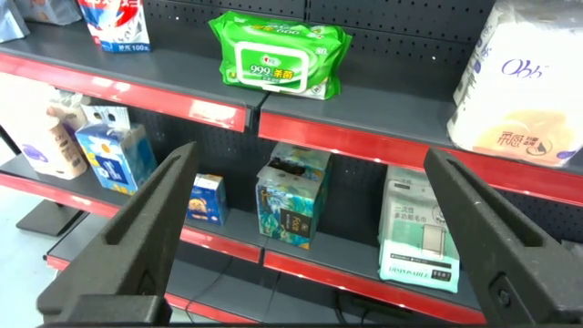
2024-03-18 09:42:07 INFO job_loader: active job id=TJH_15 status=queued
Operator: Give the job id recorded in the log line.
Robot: TJH_15
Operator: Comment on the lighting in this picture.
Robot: The lighting is bright, with the left edge washed out and glare on the shelf edges.
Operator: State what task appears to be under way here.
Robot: The gripper seems to be approaching the shelves, perhaps to pick up or place a product.
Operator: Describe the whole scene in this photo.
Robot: Dark store-style shelves with red front edges hold a sparse assortment of packaged goods, including soft packs and printed boxes. Two dark gripper fingers reach in from the left and right sides of the view. A pale floor shows at the lower left.
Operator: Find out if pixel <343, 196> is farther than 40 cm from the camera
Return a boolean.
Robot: true
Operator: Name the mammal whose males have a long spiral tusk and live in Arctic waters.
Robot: It is the narwhal.
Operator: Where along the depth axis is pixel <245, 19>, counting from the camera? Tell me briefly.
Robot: The depth of pixel <245, 19> is 46.7 cm.
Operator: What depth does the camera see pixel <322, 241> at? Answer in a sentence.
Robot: The distance between the camera and pixel <322, 241> comes out to 73.8 cm.
